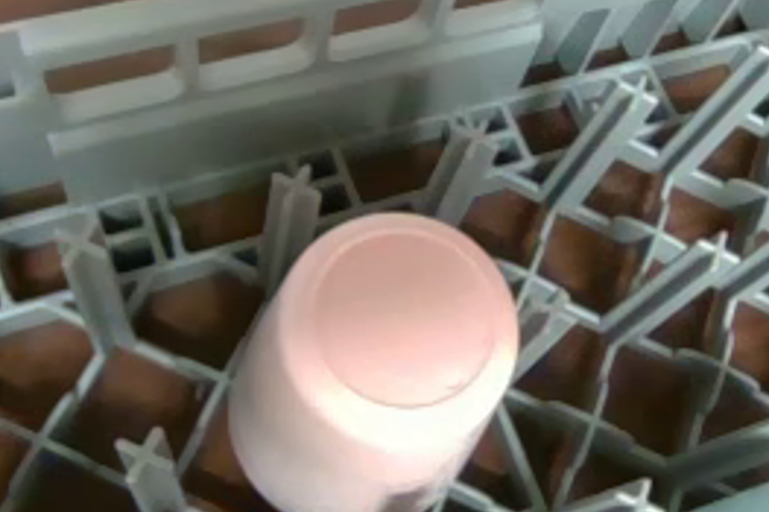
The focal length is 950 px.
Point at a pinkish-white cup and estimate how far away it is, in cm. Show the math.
Pixel: (375, 367)
Endpoints: (266, 309), (477, 435)
Span in pixels = √((477 - 266)² + (435 - 309)²) = 246 px
True span ≈ 5.6 cm
Distance = focal length · true span / span in pixels = 950 · 5.6 / 246 = 21.6 cm
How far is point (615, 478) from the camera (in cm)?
31.7
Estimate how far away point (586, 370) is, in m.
0.333
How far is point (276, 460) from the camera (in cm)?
24.4
